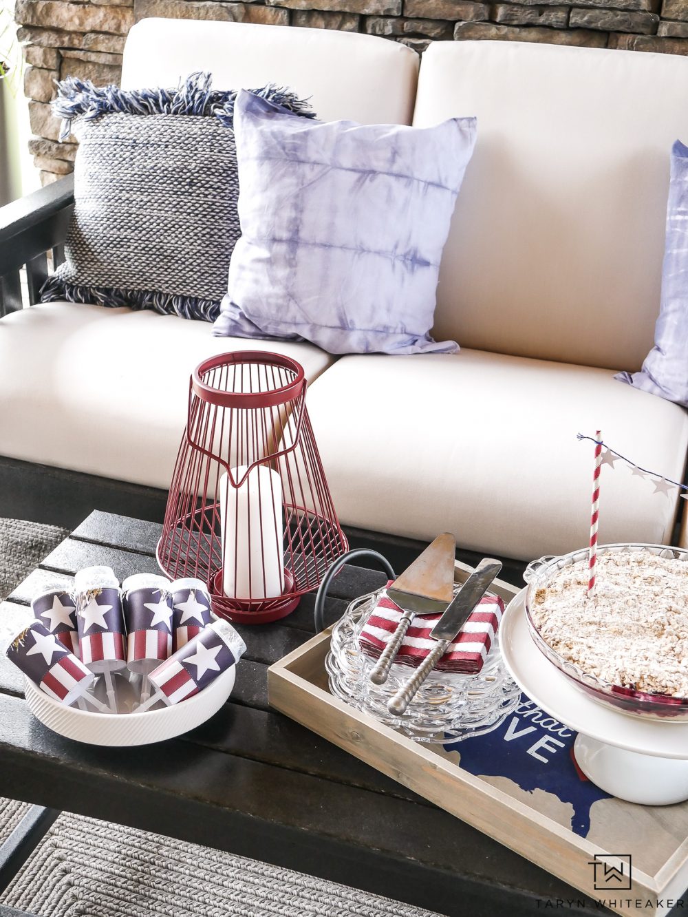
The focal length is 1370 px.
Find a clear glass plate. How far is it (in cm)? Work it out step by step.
Pixel: (435, 696)
Edges: (327, 656), (503, 718)
Apparent size = sqrt((503 - 327)**2 + (718 - 656)**2) = 187 px
Actual size ~ 21.9 cm
Depth = focal length * actual size / apparent size = 1370 * 21.9 / 187 = 160.4 cm
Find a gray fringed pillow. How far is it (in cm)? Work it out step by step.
Pixel: (153, 195)
Edges: (133, 306), (182, 80)
Apparent size = sqrt((182 - 133)**2 + (306 - 80)**2) = 231 px
Actual size ~ 41.4 cm
Depth = focal length * actual size / apparent size = 1370 * 41.4 / 231 = 245.5 cm
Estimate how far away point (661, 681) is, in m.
1.422
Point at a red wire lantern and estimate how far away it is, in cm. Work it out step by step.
Pixel: (249, 491)
Edges: (243, 353), (254, 623)
Apparent size = sqrt((254 - 243)**2 + (623 - 353)**2) = 270 px
Actual size ~ 35.7 cm
Depth = focal length * actual size / apparent size = 1370 * 35.7 / 270 = 181.1 cm
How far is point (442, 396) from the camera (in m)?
2.190
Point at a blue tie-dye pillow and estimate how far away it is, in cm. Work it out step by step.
Pixel: (342, 229)
Edges: (305, 339), (375, 124)
Apparent size = sqrt((375 - 305)**2 + (339 - 124)**2) = 226 px
Actual size ~ 38.1 cm
Depth = focal length * actual size / apparent size = 1370 * 38.1 / 226 = 231.0 cm
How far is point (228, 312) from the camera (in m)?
2.394
